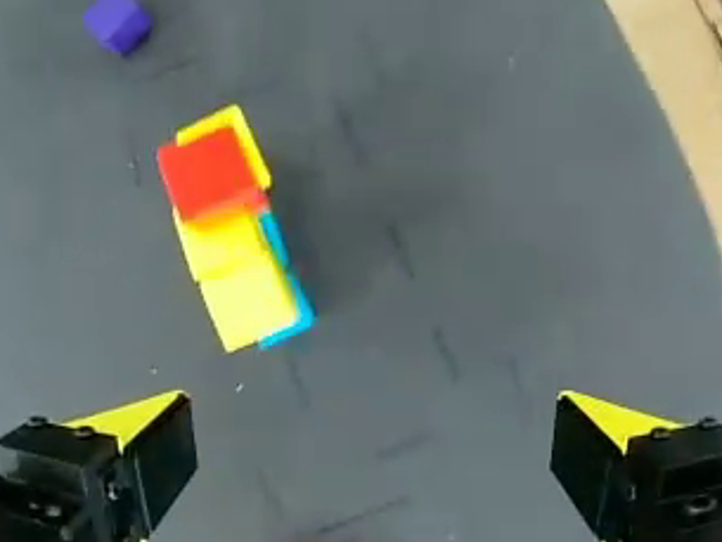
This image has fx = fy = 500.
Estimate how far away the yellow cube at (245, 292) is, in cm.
19.9
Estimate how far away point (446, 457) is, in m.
0.272
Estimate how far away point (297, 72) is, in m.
0.297
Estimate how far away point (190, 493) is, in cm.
25.4
